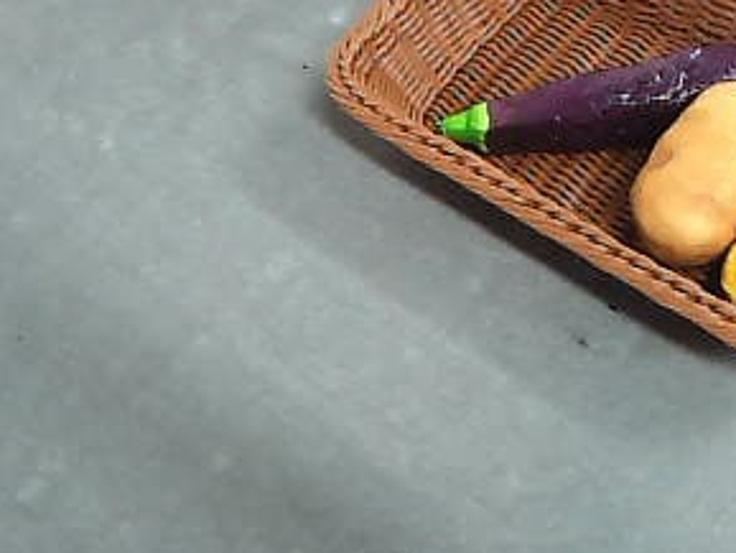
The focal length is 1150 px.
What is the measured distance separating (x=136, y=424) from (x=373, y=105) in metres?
0.199

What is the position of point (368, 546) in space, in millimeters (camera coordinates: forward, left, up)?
(524, 0, -124)

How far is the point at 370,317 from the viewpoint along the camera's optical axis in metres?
0.588

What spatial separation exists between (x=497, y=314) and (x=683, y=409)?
102 mm

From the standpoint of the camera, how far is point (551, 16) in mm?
675

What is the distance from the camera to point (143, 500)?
555 mm

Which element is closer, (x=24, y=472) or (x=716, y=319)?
(x=716, y=319)

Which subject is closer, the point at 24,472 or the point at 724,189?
the point at 724,189

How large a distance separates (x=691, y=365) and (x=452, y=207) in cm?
15.2

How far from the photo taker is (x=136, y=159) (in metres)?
0.674

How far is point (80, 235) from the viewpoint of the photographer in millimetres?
651

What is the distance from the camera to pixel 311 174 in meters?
0.646

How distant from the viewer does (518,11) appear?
0.680m

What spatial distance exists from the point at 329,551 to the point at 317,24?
33.2 centimetres

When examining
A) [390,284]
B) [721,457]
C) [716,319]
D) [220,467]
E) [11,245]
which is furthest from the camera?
[11,245]

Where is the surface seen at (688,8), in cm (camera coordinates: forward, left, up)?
(62.8, -17.1, 14.2)

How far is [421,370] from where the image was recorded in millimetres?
567

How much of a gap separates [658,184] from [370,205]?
0.164 m

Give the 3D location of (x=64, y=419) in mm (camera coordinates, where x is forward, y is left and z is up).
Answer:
(588, 154, -73)

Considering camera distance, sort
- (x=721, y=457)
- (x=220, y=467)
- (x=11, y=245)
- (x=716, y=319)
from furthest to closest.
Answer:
(x=11, y=245), (x=220, y=467), (x=721, y=457), (x=716, y=319)

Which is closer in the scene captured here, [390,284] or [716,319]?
[716,319]

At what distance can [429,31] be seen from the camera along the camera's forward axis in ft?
2.080

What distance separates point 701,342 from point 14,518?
344mm
